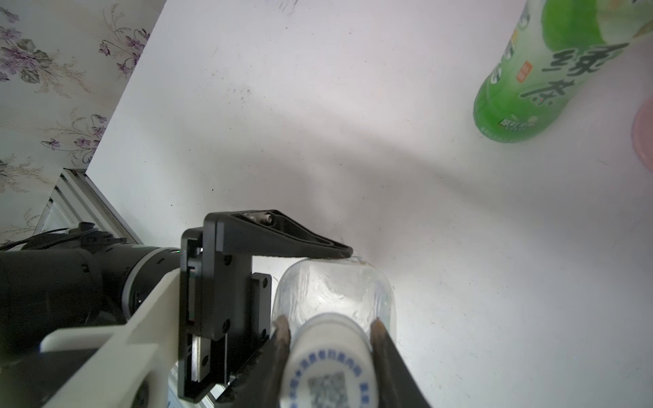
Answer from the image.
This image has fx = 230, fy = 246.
Find the distance between the spot at pixel 61,268 and the camera. (Unit: cm)
12.6
As seen in the photo, which lies farther from the camera: the spot at pixel 258,66 or the white cap at 329,367?
spot at pixel 258,66
Could you work out the distance between the spot at pixel 333,383 and the white cap at 329,367 (cm)?
0.4
Compare the depth of the spot at pixel 308,53 and the spot at pixel 470,272; which is closer to the camera?
spot at pixel 470,272
So how far away from us is the spot at pixel 177,177 in this picture (cm)?
39.1
how far past the spot at pixel 333,383 is the spot at pixel 408,240, depth-wise
(Unit: cm)
19.3
